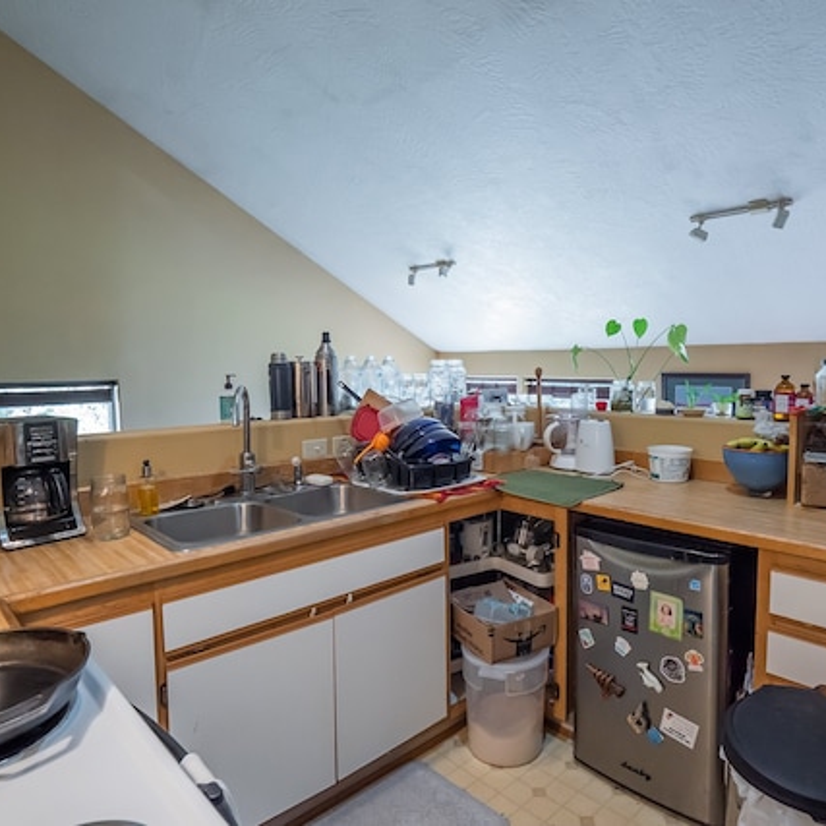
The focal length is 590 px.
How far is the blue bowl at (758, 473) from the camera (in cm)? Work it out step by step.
Endpoints: (725, 466), (787, 466)
Real size ≈ 19.8 cm
Size in pixels = 787 - 725 = 62 px
Distance from the camera = focal length × real size / size in pixels = 590 × 19.8 / 62 = 188.4 cm
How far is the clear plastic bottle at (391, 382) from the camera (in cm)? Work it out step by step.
Endpoints: (390, 356), (391, 402)
Real size ≈ 20.7 cm
Size in pixels = √((391 - 390)² + (402 - 356)²) = 46 px
Distance from the camera = focal length × real size / size in pixels = 590 × 20.7 / 46 = 265.5 cm
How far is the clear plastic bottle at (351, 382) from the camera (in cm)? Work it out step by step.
Endpoints: (346, 356), (353, 408)
Real size ≈ 23.4 cm
Size in pixels = √((353 - 346)² + (408 - 356)²) = 52 px
Distance from the camera = focal length × real size / size in pixels = 590 × 23.4 / 52 = 265.5 cm
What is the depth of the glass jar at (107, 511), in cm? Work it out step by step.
Endpoints: (107, 473), (110, 540)
Real size ≈ 18.4 cm
Size in pixels = √((110 - 107)² + (540 - 473)²) = 67 px
Distance from the camera = focal length × real size / size in pixels = 590 × 18.4 / 67 = 162.0 cm
